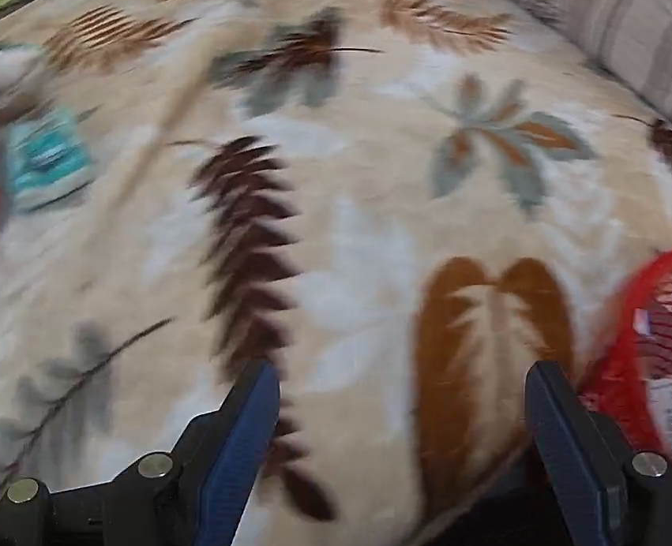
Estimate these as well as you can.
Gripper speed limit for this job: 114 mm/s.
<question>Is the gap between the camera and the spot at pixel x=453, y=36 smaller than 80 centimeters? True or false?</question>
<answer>True</answer>
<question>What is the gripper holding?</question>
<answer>The gripper doesn't appear to be holding anything, as its jaws are open.</answer>
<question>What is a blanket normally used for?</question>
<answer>A blanket is normally used to keep someone warm, such as in bed.</answer>
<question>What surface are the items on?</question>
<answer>They are on a soft, cream-coloured fabric with a leaf pattern.</answer>
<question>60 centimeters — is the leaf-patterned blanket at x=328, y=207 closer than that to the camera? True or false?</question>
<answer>True</answer>
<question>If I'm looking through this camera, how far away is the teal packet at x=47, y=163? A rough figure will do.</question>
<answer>Approx. 27 centimeters</answer>
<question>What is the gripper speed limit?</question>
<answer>The gripper speed limit is 114 mm/s.</answer>
